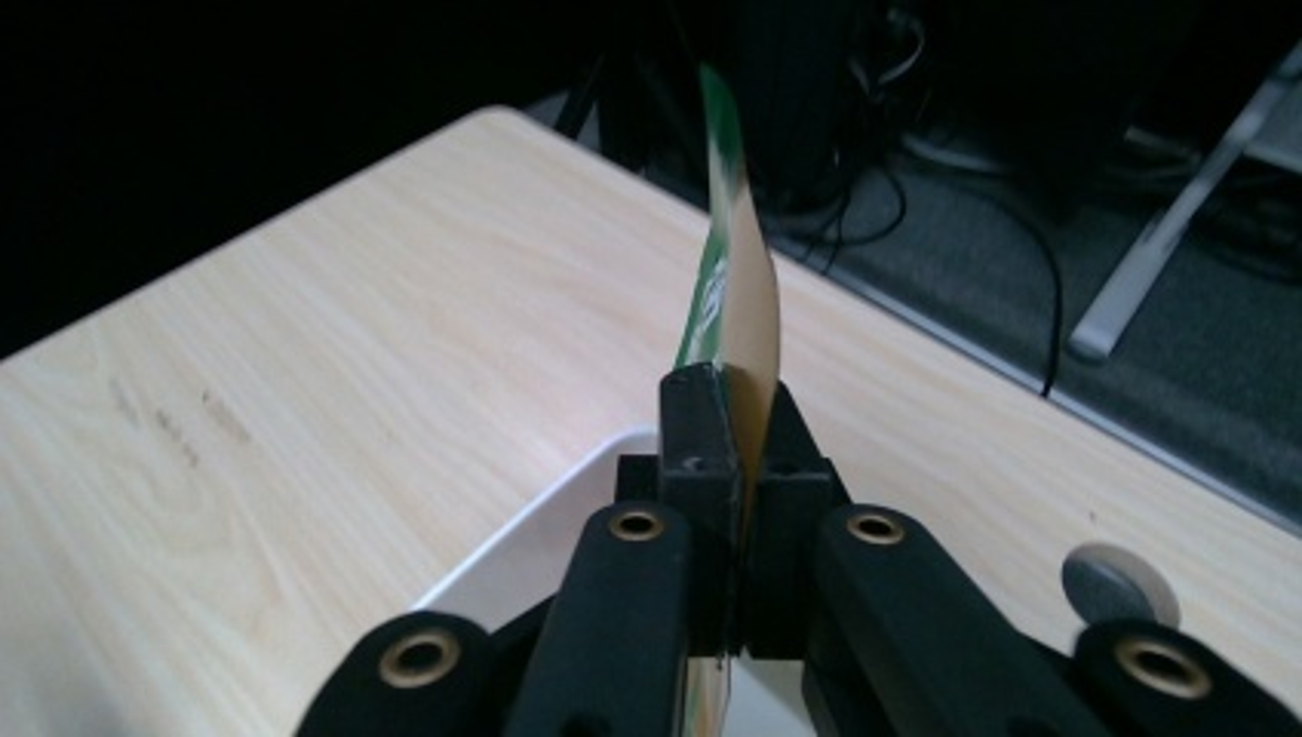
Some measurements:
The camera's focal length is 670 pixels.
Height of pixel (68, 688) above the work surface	0 mm
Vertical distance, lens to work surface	308 mm
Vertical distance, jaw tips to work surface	215 mm
